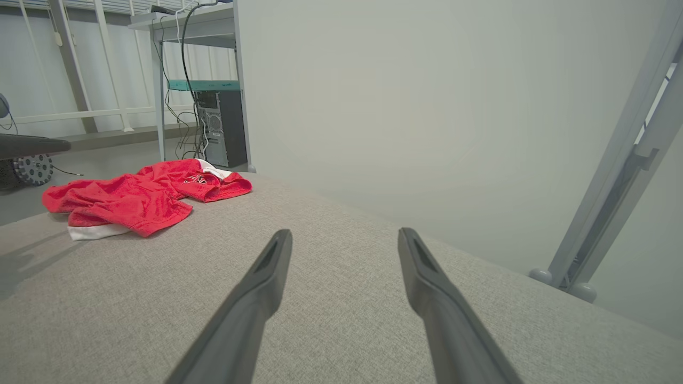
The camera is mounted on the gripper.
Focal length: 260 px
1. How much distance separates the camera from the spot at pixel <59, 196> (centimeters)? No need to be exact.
~37 centimeters.
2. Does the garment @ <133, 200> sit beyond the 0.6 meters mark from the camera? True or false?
False.
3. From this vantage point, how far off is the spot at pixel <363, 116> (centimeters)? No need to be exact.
~67 centimeters.
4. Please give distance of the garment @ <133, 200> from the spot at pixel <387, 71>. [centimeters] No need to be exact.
~55 centimeters.
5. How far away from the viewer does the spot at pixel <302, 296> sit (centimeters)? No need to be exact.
~23 centimeters.
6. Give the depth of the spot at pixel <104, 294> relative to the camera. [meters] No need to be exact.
~0.23 meters.
